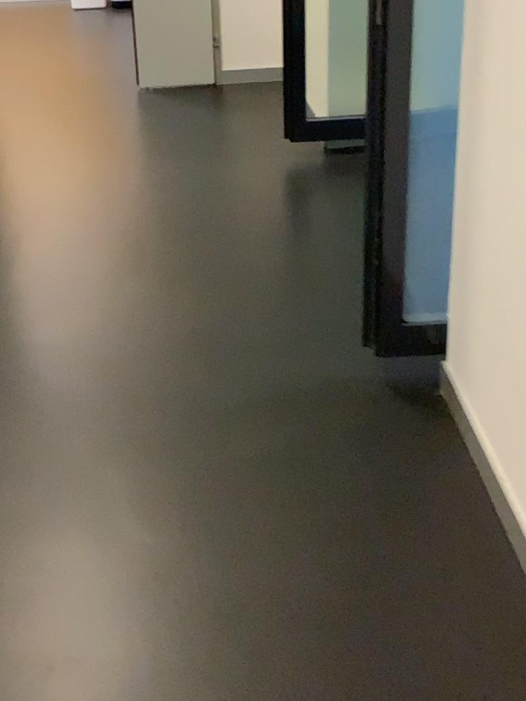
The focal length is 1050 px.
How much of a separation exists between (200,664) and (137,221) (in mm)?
2199

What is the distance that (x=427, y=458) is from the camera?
241 centimetres

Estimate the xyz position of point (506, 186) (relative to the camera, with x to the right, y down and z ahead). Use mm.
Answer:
(474, -320, 2046)

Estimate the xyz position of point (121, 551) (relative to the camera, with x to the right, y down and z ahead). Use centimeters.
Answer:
(-29, 40, 216)

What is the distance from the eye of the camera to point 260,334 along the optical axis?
299 centimetres

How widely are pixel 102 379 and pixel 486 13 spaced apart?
1.36m

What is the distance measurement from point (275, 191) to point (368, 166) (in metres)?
1.58

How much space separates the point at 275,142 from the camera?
15.2 feet

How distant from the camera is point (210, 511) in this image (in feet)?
7.46

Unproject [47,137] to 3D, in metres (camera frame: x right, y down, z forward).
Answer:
(-1.02, -1.01, 4.86)

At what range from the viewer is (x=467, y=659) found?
6.18ft

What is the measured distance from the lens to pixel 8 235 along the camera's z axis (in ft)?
12.3

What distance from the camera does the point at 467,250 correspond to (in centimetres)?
236

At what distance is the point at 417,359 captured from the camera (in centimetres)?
266

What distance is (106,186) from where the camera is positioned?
4173 millimetres
